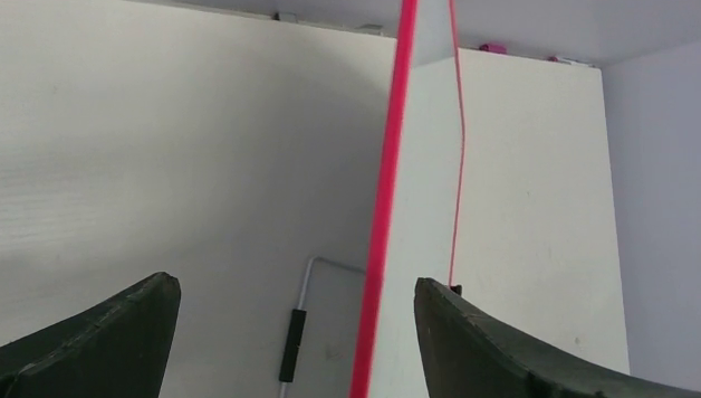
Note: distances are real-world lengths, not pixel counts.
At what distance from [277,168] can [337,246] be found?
82 mm

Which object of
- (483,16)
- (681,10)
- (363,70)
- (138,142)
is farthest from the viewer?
(681,10)

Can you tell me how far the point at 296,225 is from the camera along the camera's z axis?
14.32 inches

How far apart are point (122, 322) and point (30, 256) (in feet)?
0.600

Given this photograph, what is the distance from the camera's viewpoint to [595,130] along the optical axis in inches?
30.30

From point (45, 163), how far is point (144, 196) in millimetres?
57

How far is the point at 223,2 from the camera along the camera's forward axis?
1.140 ft

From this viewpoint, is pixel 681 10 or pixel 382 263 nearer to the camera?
pixel 382 263

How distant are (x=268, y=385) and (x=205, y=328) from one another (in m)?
0.067

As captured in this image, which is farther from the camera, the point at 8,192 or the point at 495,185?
the point at 495,185

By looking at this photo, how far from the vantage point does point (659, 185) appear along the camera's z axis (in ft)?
2.602

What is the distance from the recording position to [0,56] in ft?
0.790

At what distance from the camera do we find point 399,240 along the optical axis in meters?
0.186

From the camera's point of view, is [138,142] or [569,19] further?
[569,19]

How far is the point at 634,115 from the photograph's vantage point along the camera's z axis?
2.644 feet

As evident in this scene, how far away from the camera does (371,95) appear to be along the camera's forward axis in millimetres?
431

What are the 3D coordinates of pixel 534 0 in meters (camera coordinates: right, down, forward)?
(0.160, -0.173, 0.448)

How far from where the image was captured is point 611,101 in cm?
82.7

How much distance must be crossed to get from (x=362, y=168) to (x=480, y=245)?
0.624 feet

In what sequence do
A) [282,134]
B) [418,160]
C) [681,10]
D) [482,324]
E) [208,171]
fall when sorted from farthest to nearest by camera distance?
[681,10] → [282,134] → [208,171] → [418,160] → [482,324]

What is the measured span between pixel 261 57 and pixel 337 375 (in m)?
0.251

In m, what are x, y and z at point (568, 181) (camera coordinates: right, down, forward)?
(0.299, -0.023, 0.694)

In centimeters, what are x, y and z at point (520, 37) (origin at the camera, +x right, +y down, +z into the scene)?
(18.7, -17.8, 56.4)
